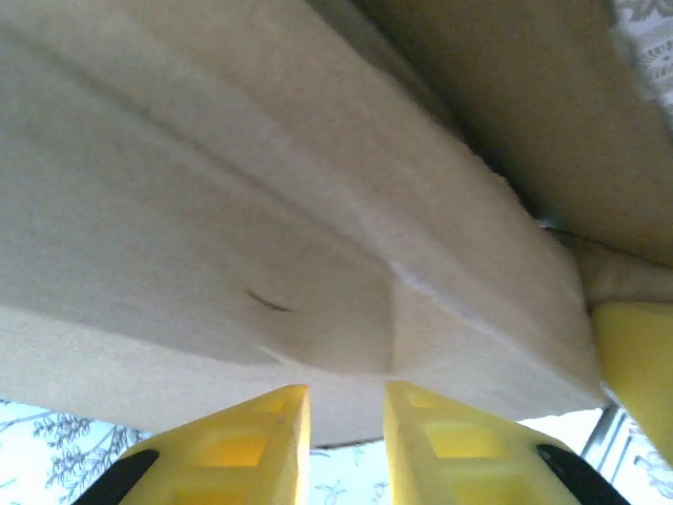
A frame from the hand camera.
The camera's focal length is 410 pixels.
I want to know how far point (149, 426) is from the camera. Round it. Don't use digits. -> seventeen centimetres
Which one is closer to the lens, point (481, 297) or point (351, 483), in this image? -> point (481, 297)
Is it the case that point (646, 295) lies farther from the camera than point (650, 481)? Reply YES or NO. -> NO
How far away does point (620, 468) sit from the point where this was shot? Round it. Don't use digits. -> fifty-one centimetres
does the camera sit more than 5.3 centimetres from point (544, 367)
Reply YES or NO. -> YES
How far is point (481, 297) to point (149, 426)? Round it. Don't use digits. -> fifteen centimetres
